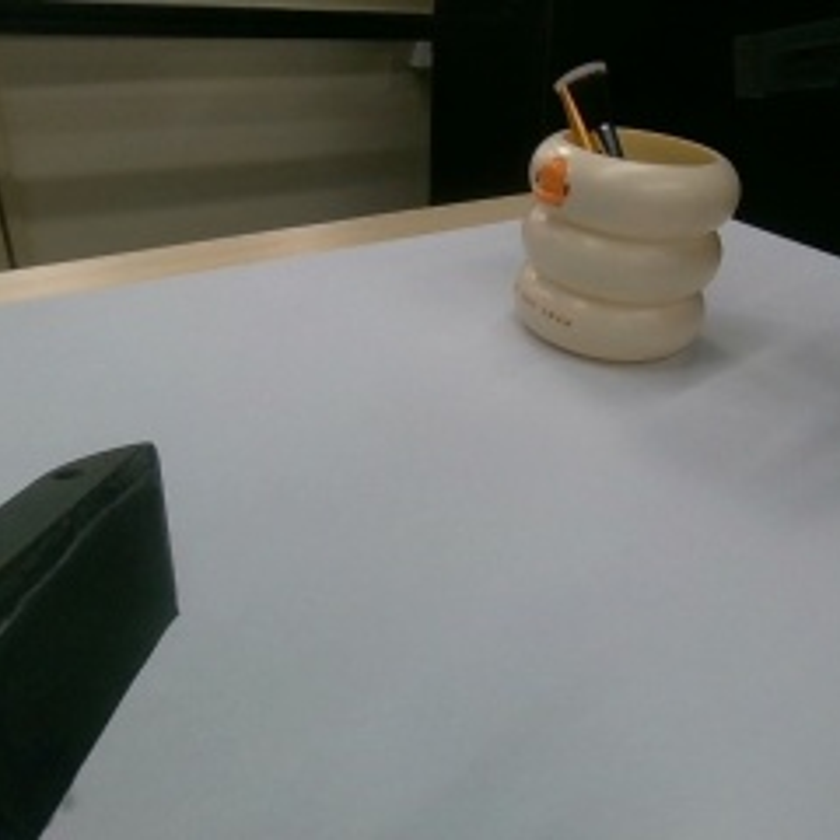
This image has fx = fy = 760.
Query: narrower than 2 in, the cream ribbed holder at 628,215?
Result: nope
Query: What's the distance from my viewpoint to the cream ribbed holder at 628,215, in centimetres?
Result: 34.1
